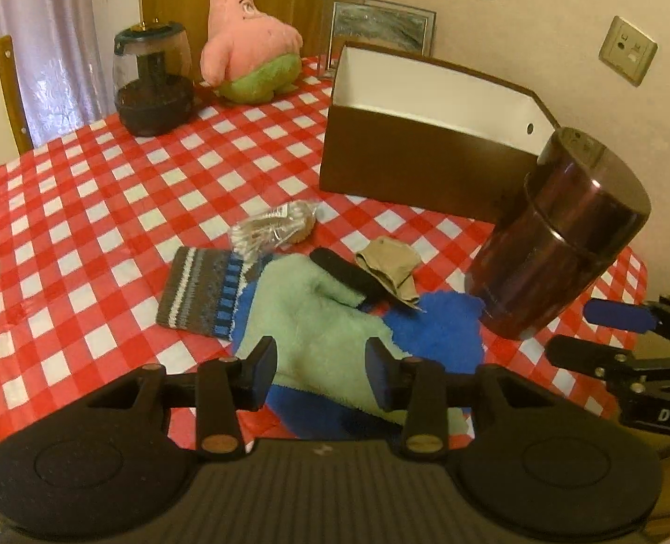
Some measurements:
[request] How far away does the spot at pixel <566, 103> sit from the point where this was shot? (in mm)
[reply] 449 millimetres
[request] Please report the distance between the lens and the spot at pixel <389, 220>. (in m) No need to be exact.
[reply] 0.40 metres
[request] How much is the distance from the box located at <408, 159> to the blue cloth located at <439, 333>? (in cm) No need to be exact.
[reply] 19 centimetres
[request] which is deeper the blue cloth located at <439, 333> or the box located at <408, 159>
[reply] the box
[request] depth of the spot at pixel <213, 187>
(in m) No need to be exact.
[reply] 0.39 metres
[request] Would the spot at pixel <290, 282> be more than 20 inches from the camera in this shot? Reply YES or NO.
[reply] NO
